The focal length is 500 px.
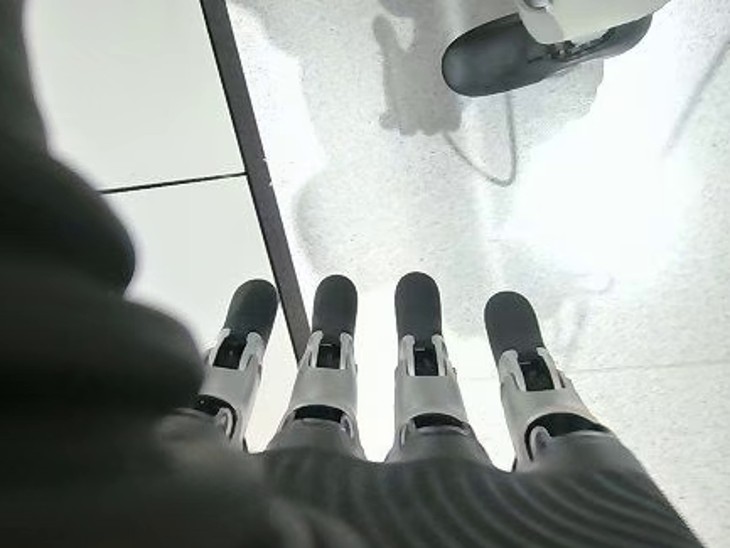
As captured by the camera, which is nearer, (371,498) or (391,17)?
(371,498)

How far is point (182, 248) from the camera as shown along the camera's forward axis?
42.3 cm

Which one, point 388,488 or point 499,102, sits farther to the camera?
point 499,102

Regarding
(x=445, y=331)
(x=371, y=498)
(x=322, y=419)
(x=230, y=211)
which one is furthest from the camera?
(x=445, y=331)

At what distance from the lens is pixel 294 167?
61.7cm

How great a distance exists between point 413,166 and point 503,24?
0.161m

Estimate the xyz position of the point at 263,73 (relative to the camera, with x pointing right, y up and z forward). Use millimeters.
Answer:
(-120, 237, 601)

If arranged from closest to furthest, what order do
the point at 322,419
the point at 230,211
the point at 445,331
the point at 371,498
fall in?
the point at 371,498, the point at 322,419, the point at 230,211, the point at 445,331

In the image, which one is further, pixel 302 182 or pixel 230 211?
pixel 302 182

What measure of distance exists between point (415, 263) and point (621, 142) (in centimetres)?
24.3

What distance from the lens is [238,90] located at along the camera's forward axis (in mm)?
568

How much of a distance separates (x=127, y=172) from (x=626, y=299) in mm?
510

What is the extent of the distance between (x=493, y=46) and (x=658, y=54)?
15.8 cm

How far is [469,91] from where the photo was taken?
52.4 centimetres

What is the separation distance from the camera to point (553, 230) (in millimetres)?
566

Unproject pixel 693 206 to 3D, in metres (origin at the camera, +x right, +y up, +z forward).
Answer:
(0.327, 0.067, 0.526)

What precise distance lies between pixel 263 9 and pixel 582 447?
621mm

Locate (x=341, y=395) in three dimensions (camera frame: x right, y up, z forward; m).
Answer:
(-0.005, -0.026, 0.106)

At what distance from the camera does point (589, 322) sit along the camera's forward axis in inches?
22.72

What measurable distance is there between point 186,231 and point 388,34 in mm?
314

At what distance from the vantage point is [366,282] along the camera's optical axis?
2.067 ft

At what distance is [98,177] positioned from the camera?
351 millimetres

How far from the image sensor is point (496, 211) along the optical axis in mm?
576
